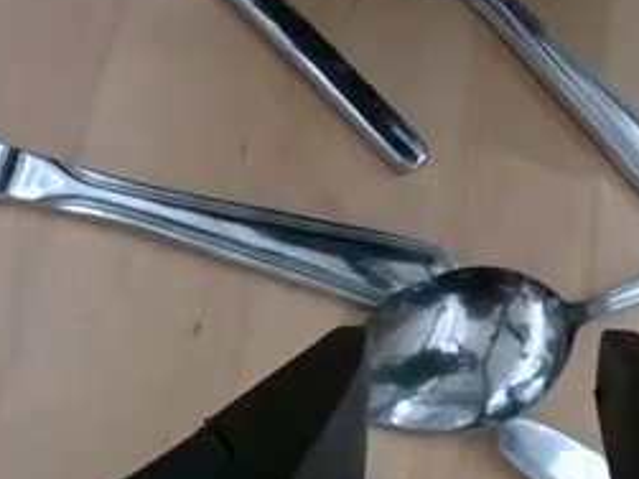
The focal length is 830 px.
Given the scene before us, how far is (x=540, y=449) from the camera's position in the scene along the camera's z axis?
0.21 meters

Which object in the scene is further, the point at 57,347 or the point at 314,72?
the point at 314,72

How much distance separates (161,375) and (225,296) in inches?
0.93

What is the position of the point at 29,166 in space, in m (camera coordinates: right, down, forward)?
(-0.065, -0.017, 0.192)

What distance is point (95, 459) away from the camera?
18.2 centimetres

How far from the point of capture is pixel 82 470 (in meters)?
0.18

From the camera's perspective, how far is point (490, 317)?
0.20 m

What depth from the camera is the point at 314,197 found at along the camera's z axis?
212 mm

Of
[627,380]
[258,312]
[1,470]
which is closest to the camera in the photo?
[627,380]

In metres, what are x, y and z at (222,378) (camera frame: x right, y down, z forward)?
(-0.022, 0.032, 0.194)

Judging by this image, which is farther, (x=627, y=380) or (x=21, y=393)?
(x=21, y=393)

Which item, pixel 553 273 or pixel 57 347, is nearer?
pixel 57 347

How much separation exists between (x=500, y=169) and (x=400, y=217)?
35 millimetres

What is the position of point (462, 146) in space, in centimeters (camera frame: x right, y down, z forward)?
(4.0, -2.6, 22.9)

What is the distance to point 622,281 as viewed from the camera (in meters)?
0.23

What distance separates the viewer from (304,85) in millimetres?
221

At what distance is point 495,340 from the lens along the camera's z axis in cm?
20.4

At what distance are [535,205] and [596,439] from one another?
66 mm

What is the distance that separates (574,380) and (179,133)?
0.401 ft

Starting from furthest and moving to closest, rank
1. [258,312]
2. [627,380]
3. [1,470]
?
1. [258,312]
2. [1,470]
3. [627,380]

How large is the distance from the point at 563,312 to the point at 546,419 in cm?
2.9

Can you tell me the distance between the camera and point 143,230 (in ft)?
0.65
